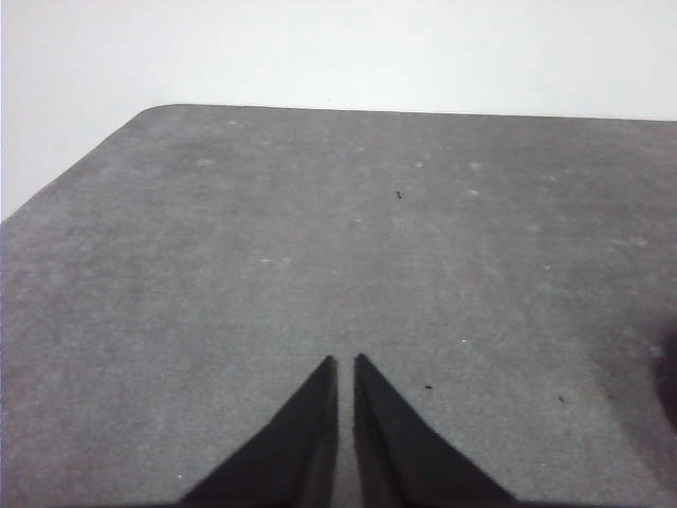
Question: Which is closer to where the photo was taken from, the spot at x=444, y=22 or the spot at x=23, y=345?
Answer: The spot at x=23, y=345.

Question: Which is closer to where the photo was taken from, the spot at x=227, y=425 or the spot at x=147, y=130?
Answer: The spot at x=227, y=425.

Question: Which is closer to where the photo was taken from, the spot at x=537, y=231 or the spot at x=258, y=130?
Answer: The spot at x=537, y=231.

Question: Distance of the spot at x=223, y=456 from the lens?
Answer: About 231 millimetres.

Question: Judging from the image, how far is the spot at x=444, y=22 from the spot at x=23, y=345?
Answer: About 601 millimetres.

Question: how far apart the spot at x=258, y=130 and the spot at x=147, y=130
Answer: About 140 millimetres.

